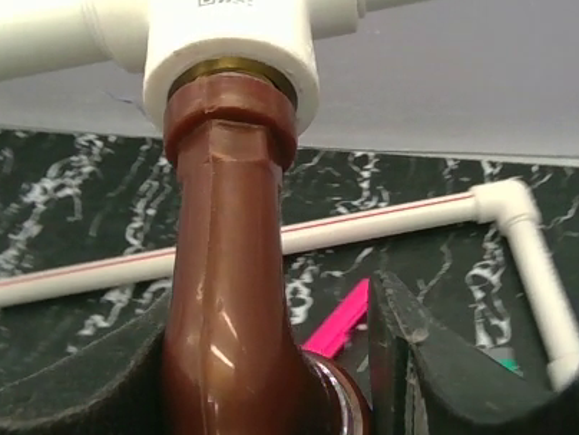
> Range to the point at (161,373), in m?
Approx. 0.103 meters
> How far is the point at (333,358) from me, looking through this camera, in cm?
Approx. 48.8 centimeters
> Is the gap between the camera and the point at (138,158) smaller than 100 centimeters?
Yes
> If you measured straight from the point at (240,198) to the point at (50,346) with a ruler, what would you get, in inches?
Approx. 19.9 inches
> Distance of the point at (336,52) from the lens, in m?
Approx. 0.571 meters
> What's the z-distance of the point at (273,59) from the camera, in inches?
Approx. 5.0 inches
